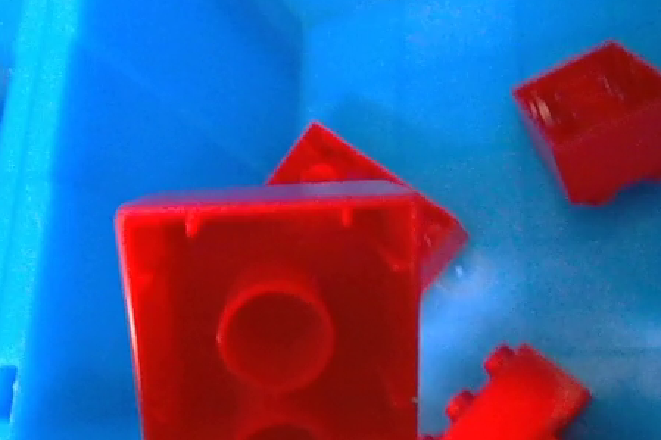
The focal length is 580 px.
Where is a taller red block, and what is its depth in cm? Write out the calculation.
Pixel: (271, 296)
Opposite edges: (142, 410), (415, 406)
Apparent size = √((415 − 142)² + (410 − 406)²) = 273 px
Real size ≈ 3.2 cm
Depth = focal length × real size ÷ apparent size = 580 × 3.2 ÷ 273 = 6.8 cm
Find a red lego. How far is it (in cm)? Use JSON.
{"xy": [608, 122], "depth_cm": 14.7}
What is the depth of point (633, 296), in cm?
16.1
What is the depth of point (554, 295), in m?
0.172
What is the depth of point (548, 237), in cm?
17.5
